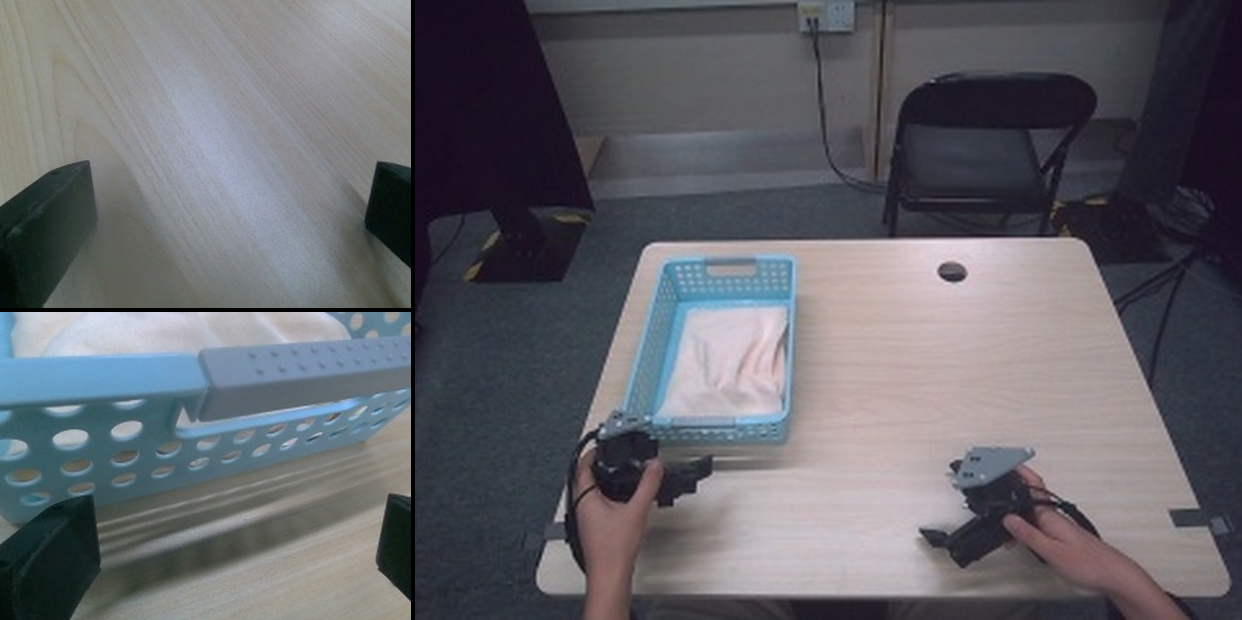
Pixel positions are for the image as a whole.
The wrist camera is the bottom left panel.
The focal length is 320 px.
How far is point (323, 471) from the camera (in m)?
0.175
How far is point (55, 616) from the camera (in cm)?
7.0
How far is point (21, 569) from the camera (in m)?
0.059
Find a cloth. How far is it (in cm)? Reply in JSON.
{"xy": [135, 330], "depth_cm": 13.7}
